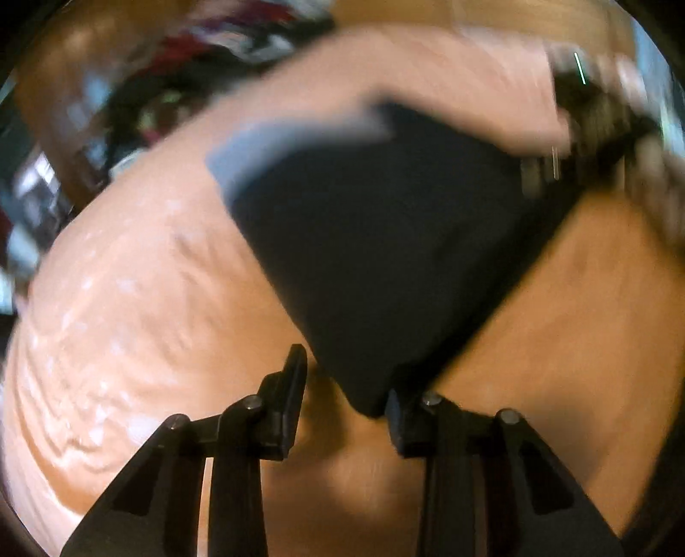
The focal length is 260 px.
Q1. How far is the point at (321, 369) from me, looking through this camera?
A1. about 14.1 cm

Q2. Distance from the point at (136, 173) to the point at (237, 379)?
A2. about 78.3 cm

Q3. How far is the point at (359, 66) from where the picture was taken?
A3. about 59.5 cm

